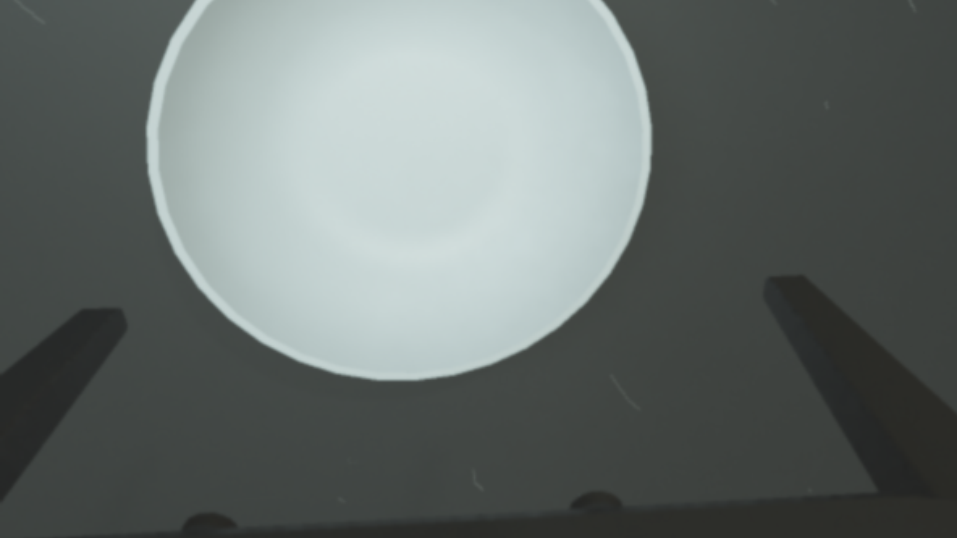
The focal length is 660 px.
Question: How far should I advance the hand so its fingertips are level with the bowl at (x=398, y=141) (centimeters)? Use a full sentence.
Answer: Moving straight along its axis, the tool tip reaches the level of the bowl at (x=398, y=141) after 14.4cm.

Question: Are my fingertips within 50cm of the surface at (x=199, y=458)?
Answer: yep

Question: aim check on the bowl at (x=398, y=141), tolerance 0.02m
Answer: nope

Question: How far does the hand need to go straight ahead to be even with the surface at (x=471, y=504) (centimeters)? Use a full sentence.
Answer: The forward distance from the fingertips along the gripper's axis to the surface at (x=471, y=504) is 13.1cm.

